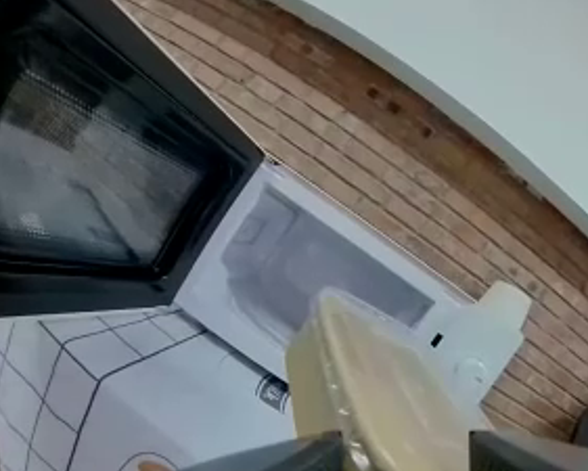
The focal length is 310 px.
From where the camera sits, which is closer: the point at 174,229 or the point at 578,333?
the point at 174,229

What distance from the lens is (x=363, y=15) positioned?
2.482 ft

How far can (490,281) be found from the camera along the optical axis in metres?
0.76

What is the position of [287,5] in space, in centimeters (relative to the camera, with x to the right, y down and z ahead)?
(-5.5, -67.1, 86.5)

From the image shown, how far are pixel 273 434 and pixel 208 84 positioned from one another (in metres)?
0.98

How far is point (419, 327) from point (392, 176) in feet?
1.82

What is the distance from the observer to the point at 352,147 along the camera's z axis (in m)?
0.87

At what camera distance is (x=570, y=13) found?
0.61 m

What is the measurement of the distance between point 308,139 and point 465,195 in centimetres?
47.0

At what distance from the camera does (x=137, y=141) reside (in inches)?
10.90

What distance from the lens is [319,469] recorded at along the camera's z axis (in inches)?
2.86

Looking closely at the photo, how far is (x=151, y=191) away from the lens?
1.084 ft

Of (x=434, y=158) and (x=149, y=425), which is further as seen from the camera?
(x=434, y=158)

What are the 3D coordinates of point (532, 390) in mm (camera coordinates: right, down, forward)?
(701, 471, 697)

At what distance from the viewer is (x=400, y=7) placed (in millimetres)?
736

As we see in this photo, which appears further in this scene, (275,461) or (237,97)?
(237,97)

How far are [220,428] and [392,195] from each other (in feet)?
2.33

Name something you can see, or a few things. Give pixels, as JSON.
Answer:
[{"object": "container", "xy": [400, 425]}]
